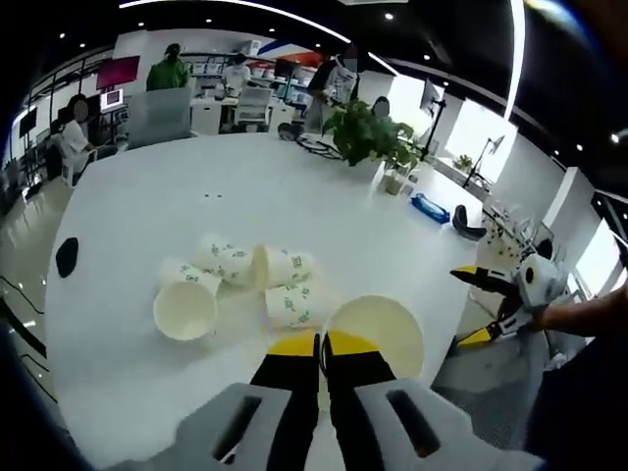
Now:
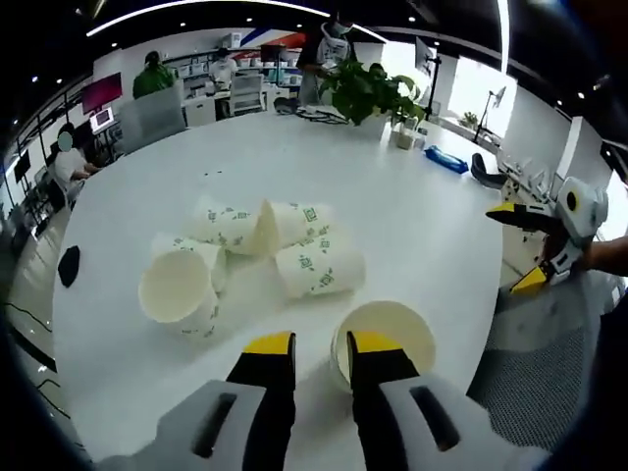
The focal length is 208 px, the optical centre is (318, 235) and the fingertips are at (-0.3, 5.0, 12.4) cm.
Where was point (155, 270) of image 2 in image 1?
[167, 294]
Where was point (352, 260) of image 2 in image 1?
[326, 305]
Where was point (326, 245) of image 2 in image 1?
[306, 292]
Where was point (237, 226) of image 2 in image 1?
[235, 262]
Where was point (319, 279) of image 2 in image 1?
[298, 317]
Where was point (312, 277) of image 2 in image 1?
[292, 315]
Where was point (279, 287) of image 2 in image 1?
[265, 317]
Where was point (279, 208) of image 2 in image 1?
[272, 254]
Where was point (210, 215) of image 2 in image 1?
[213, 249]
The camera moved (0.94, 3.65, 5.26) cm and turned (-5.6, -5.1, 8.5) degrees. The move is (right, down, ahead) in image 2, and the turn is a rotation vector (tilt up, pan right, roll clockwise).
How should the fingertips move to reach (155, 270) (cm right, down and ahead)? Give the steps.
In image 1: (167, 294)
Lens distortion: too large to triangulate
Depth ~ 14.4 cm
Right of the camera ~ -14.9 cm
Down from the camera ~ 3.3 cm
Offset = (right, down, depth) - fingertips = (-14.9, 3.3, 14.4) - (-0.3, 5.0, 12.4) = (-14.6, -1.7, 2.0) cm
Would closing now pinch that exact spot? no
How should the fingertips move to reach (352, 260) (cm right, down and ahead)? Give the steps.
In image 1: (326, 305)
Lens distortion: too large to triangulate
Depth ~ 20.5 cm
Right of the camera = (x - centre x) * depth / focal length = (352 - 318) * 20.5 / 208 = 3.4 cm
Down from the camera = (y - centre y) * depth / focal length = (260 - 235) * 20.5 / 208 = 2.5 cm
Offset = (right, down, depth) - fingertips = (3.4, 2.5, 20.5) - (-0.3, 5.0, 12.4) = (3.7, -2.5, 8.1) cm
Would closing now pinch that exact spot? no
